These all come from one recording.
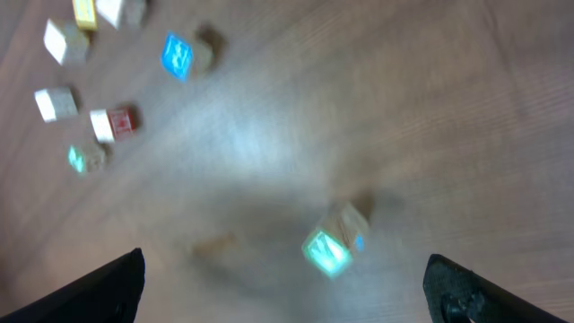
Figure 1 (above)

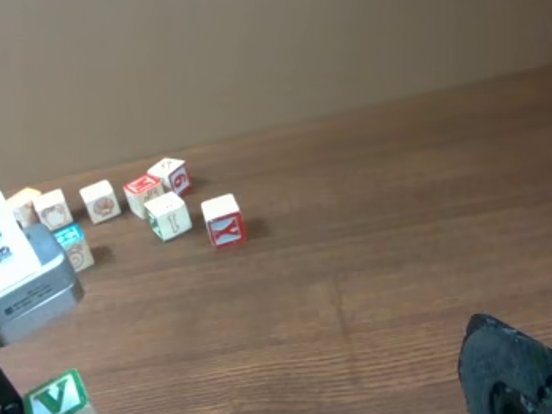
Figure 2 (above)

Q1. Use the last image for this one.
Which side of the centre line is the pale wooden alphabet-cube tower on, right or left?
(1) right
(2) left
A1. (2) left

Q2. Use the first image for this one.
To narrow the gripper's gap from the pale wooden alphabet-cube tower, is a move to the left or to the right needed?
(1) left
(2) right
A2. (1) left

